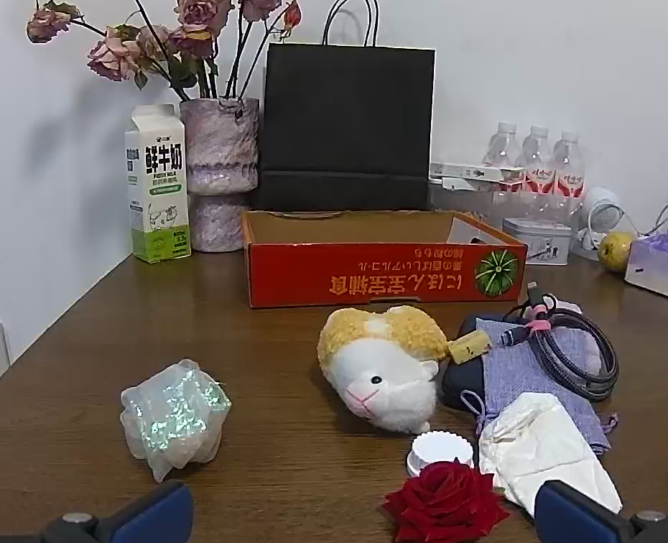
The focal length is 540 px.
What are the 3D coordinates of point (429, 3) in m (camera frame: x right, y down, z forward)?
(0.159, -0.479, 0.853)

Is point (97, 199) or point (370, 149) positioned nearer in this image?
point (370, 149)

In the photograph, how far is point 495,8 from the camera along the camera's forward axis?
85.6 centimetres

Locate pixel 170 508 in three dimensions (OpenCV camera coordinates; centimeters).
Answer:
(-4.2, 5.8, 12.0)

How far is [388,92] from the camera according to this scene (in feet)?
2.581

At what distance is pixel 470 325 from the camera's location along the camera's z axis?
47.3cm

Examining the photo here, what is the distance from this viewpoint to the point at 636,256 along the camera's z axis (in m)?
0.741

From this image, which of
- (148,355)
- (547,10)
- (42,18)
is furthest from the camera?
(547,10)

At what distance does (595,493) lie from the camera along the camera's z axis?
0.270 meters

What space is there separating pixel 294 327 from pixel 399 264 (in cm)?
14.3

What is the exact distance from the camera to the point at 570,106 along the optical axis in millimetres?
906

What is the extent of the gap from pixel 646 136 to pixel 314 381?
88.6 centimetres

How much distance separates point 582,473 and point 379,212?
22.70 inches

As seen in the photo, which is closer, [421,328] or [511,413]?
[511,413]

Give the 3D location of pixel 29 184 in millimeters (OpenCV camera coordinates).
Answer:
(-578, -184, 901)

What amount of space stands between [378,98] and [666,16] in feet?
2.164

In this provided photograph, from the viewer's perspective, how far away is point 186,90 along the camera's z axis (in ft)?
2.586

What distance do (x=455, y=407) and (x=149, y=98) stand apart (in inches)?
30.18

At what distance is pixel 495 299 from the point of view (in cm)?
63.5

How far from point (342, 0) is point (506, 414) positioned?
76.4 cm

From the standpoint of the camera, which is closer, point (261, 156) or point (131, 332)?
point (131, 332)

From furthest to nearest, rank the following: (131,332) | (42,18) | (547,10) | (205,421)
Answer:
(547,10) > (42,18) > (131,332) > (205,421)

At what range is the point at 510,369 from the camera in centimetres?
38.0
